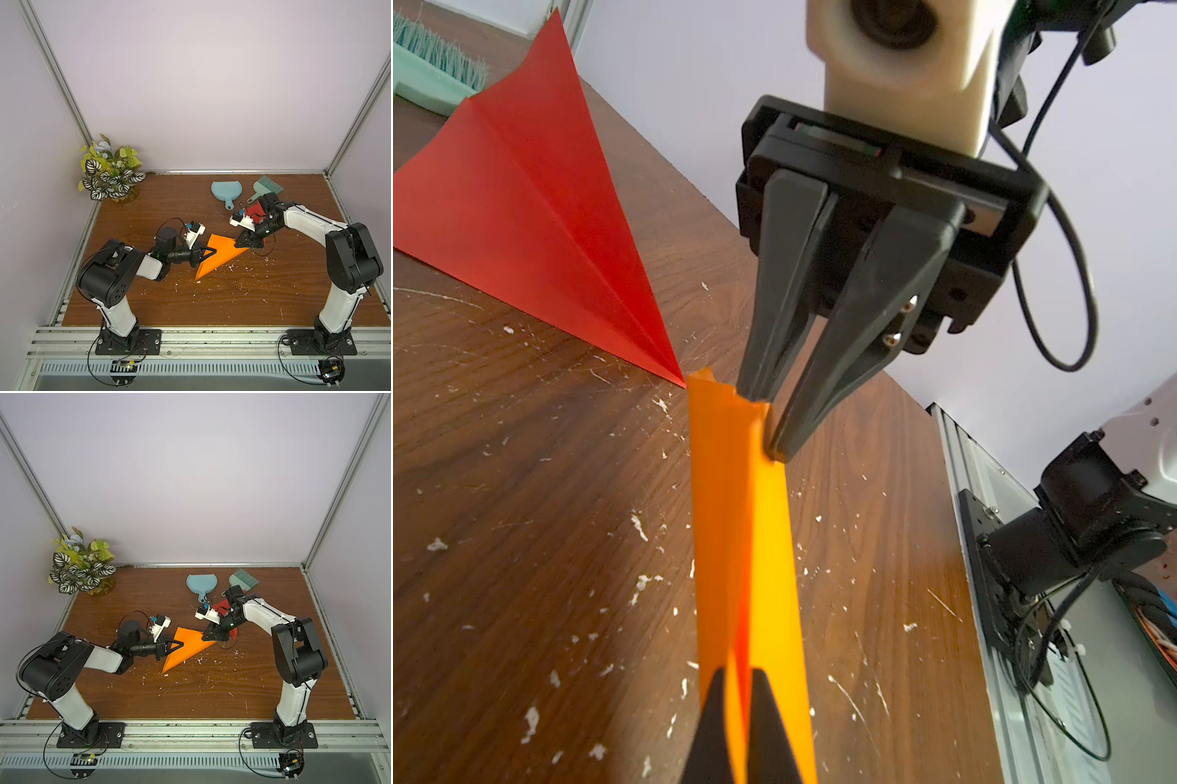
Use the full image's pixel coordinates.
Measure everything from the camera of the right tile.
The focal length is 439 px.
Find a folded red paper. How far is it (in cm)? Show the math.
Location: (526, 203)
Endpoints: (450, 116), (674, 351)
Size in the image = √((674 − 450)² + (351 − 116)²) = 325 px
True size ≈ 22.1 cm
Depth = focal length × true size ÷ size in the image = 439 × 22.1 ÷ 325 = 29.9 cm
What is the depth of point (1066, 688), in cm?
37.3
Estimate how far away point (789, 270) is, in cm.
13.7
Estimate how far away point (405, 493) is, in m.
0.156
